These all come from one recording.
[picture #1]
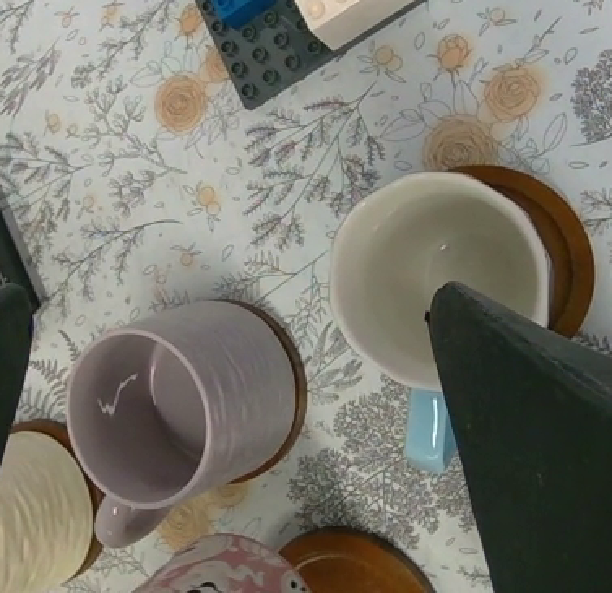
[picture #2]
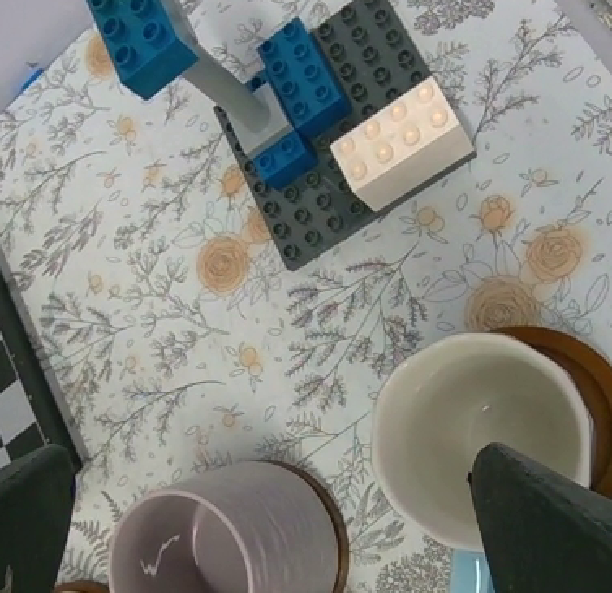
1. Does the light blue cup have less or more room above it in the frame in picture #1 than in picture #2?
less
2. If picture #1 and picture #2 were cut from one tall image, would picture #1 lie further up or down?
down
